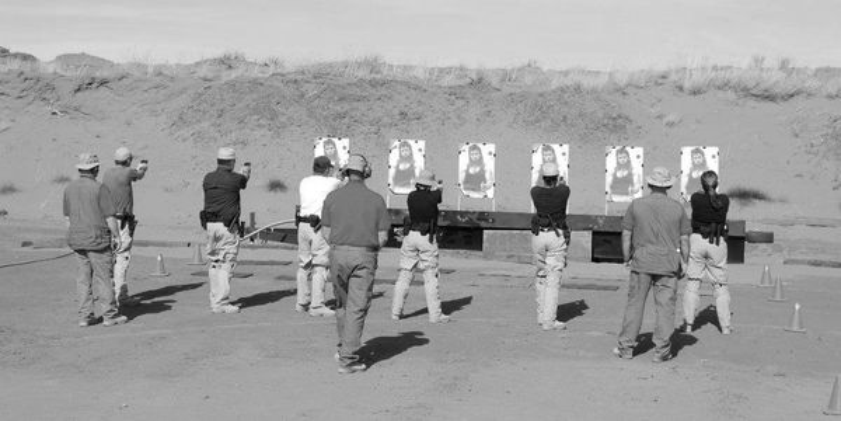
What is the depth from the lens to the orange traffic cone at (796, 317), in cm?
1407.8
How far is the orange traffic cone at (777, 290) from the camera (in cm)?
1726.6
